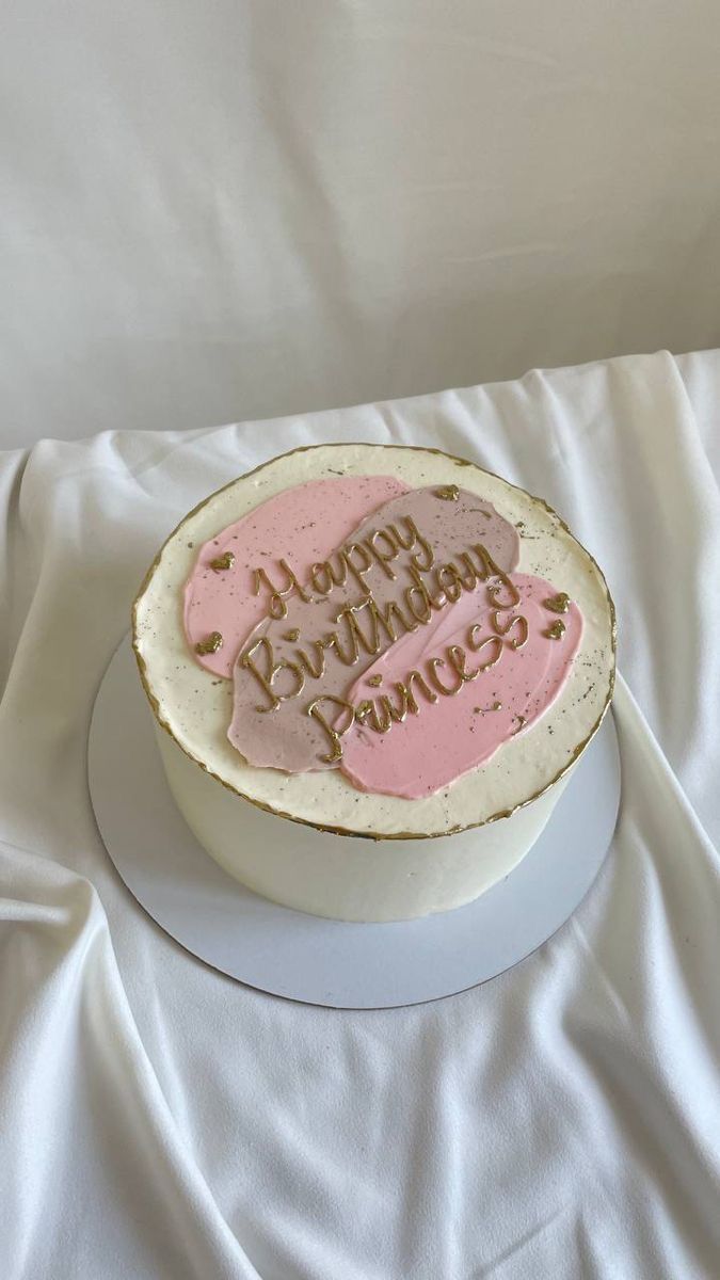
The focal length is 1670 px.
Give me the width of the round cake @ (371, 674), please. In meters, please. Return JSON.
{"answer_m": 0.199}
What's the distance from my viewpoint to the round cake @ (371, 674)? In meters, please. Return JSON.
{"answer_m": 0.707}
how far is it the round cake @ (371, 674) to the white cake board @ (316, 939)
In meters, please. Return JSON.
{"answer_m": 0.121}
